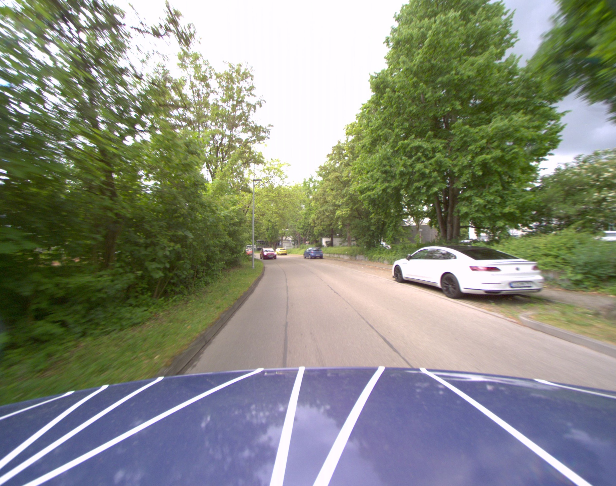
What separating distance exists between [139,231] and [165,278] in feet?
4.26

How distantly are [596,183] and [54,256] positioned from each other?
16.5 metres

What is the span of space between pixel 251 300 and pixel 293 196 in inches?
780

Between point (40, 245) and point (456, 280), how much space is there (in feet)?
25.9

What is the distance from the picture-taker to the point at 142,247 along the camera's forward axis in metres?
5.12

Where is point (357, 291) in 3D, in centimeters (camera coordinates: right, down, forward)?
(176, 174, 837)

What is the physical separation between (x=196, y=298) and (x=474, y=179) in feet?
40.0

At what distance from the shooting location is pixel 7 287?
334cm

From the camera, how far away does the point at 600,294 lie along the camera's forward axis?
20.6ft

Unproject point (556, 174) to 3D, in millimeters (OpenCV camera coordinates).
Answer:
(9949, -2732, 9796)

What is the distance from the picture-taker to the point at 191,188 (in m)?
5.26

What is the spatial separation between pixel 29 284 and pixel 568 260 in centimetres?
1167

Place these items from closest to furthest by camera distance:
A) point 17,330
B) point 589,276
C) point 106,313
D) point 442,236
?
point 17,330
point 106,313
point 589,276
point 442,236

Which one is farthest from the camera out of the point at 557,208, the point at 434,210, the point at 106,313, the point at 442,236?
the point at 434,210

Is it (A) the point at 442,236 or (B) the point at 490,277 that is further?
(A) the point at 442,236

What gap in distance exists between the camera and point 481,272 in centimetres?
553

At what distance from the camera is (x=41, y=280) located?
3239 mm

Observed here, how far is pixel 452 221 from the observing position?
14620mm

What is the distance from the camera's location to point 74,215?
10.8 ft

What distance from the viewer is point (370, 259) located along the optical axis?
2038 cm

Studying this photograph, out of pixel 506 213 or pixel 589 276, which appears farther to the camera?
pixel 506 213

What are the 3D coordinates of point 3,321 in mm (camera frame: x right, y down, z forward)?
(-4225, 1094, 3126)

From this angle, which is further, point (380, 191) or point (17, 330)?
point (380, 191)
